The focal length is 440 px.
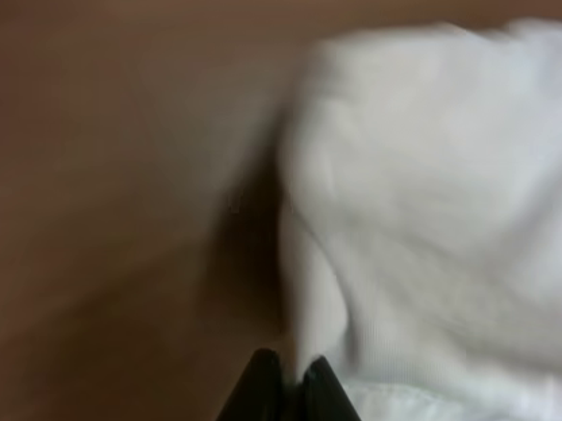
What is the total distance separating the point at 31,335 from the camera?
0.213 m

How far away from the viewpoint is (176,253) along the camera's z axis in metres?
0.223

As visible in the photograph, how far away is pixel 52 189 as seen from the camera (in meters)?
0.217

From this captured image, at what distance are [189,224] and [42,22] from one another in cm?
12.2

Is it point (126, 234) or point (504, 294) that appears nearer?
point (126, 234)

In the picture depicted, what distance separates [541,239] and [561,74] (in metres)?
0.093

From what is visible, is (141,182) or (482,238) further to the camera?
(482,238)

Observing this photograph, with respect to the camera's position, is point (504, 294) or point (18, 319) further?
point (504, 294)

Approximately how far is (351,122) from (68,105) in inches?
5.59

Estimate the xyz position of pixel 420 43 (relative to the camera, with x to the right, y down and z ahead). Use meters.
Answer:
(0.075, -0.089, 0.233)

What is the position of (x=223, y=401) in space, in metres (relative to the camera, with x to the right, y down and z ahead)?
(-0.029, 0.098, 0.223)

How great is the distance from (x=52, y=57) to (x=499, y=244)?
256 mm

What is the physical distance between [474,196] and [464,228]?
19 millimetres

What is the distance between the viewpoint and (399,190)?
23.5 cm

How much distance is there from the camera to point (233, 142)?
22.9cm

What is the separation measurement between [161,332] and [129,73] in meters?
0.131

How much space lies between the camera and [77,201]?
218 mm

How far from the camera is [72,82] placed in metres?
0.220

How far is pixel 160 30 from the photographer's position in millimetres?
226

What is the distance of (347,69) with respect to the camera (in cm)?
22.9

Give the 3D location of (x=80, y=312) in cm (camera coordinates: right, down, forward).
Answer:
(-9.8, 5.0, 21.6)
